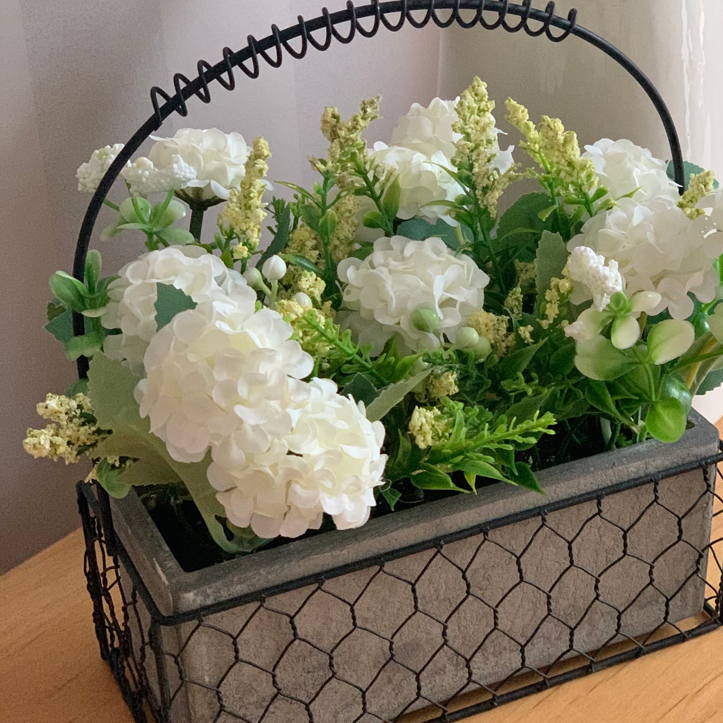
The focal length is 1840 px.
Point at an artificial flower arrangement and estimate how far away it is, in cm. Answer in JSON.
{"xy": [420, 312], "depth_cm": 63.2}
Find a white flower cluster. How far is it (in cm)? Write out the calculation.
Location: (260, 418)
Endpoints: (166, 250), (360, 523)
Size in pixels = sqrt((360 - 166)^2 + (523 - 250)^2) = 335 px
Real size: about 10.4 cm
Distance = focal length * real size / size in pixels = 1840 * 10.4 / 335 = 57.1 cm
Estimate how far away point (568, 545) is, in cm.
67.1
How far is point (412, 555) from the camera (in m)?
0.642
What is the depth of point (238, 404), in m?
0.566
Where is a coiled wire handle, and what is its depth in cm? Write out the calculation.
Location: (354, 27)
Endpoints: (100, 179), (574, 17)
Size in pixels = sqrt((574 - 100)^2 + (179 - 17)^2) = 501 px
Real size: about 18.0 cm
Distance = focal length * real size / size in pixels = 1840 * 18.0 / 501 = 66.1 cm
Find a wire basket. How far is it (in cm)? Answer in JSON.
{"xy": [396, 572], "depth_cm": 64.3}
